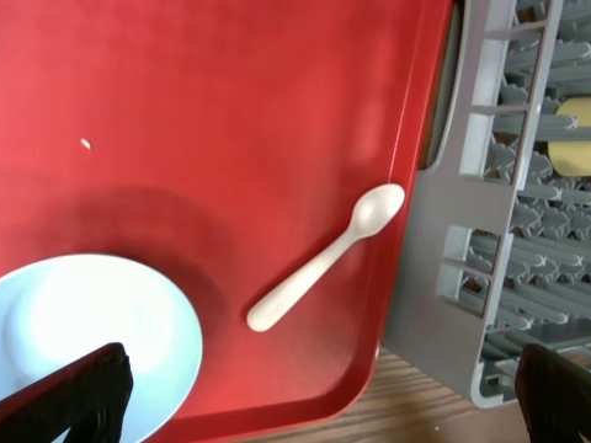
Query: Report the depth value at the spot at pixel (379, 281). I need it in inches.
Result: It's 13.2 inches away.
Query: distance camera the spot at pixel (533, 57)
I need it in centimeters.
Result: That's 29.1 centimeters.
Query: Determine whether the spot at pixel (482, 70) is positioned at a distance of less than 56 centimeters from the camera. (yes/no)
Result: Yes
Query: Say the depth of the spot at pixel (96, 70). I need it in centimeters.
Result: Roughly 23.0 centimeters from the viewpoint.
